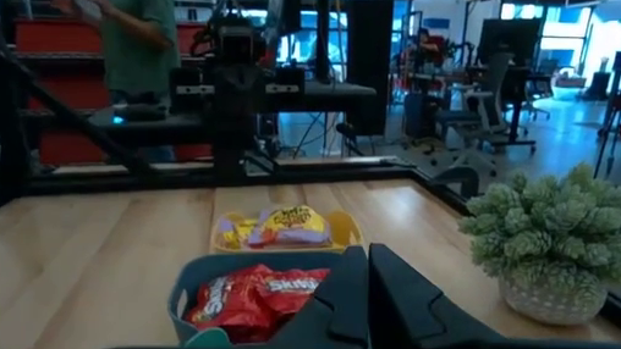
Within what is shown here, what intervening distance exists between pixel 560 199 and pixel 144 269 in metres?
0.433

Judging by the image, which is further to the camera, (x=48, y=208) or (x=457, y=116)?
(x=457, y=116)

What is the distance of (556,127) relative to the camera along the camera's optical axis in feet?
16.906

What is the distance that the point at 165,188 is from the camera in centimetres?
72.5

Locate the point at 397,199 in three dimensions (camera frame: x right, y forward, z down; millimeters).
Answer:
(153, 693, 44)

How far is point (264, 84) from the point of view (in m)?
0.560

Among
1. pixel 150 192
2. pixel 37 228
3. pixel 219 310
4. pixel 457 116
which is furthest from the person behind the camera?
pixel 457 116

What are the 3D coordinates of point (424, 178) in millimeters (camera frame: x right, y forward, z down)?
(219, 761, 9)

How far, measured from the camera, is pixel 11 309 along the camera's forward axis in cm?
38.1

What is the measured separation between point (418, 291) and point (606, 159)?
5.127 meters

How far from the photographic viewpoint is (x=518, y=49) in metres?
3.656

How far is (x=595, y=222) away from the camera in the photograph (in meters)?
0.312

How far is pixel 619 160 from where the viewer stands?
408.1 centimetres

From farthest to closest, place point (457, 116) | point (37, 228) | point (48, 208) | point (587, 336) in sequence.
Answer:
point (457, 116) → point (48, 208) → point (37, 228) → point (587, 336)

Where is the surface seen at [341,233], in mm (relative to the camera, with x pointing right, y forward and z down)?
(36, 462, 69)

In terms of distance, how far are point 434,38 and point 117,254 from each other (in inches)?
193.56

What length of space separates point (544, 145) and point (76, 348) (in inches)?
215.72

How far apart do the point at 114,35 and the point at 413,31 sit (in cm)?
393.9

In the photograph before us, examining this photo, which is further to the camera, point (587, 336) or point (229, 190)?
point (229, 190)

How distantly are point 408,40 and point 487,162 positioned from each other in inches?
73.05

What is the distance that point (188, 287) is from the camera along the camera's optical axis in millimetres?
346

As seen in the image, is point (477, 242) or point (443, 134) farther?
point (443, 134)

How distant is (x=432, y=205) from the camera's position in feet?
2.193
